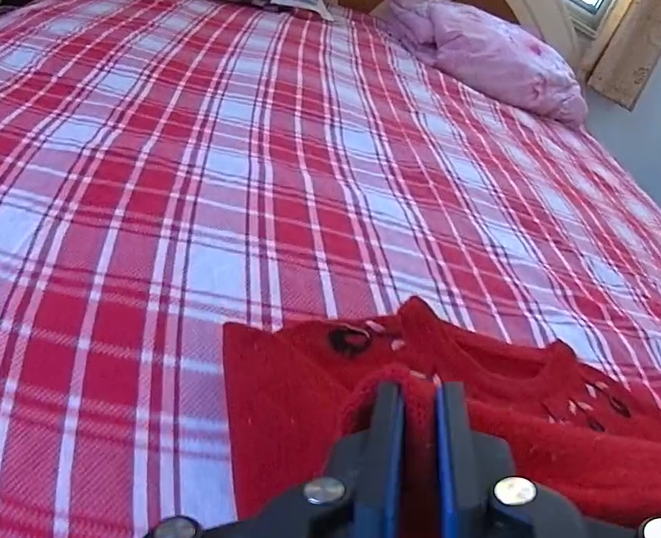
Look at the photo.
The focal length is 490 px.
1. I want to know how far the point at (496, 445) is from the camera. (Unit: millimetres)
Around 94 millimetres
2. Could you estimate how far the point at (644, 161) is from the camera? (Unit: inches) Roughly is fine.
Around 72 inches
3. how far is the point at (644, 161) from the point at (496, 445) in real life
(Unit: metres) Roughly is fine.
Around 2.30 metres
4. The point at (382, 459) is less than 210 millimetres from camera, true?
Yes
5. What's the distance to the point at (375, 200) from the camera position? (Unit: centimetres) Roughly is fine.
Around 51 centimetres
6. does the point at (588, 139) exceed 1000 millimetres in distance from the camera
Yes
